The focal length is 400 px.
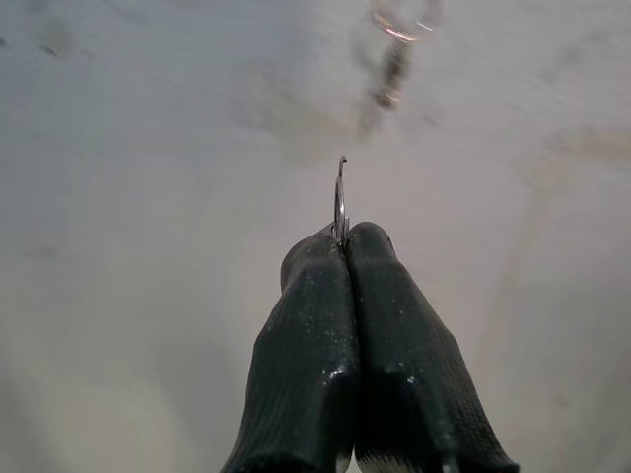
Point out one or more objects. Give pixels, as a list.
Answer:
- thin metal key ring [339,202]

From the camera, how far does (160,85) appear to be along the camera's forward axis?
31.4 cm

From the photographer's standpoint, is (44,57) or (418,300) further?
(44,57)

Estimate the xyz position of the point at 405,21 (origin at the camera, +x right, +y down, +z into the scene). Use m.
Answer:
(0.065, -0.146, 0.287)

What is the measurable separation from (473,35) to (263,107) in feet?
0.545

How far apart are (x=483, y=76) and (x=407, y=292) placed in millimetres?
295

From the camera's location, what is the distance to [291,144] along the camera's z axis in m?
0.336

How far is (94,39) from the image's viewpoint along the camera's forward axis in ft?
0.980

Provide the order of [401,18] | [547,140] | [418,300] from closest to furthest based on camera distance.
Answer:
[418,300] < [401,18] < [547,140]

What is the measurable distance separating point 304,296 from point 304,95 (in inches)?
10.82

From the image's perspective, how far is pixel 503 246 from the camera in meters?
0.390

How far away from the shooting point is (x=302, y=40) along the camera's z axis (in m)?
0.296

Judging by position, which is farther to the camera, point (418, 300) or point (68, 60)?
point (68, 60)

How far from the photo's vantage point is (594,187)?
1.187ft

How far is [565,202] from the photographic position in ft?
1.209

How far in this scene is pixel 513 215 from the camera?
0.373 m

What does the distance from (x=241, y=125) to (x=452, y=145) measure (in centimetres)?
17.7

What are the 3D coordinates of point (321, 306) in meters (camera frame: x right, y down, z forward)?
(0.001, 0.013, 0.064)
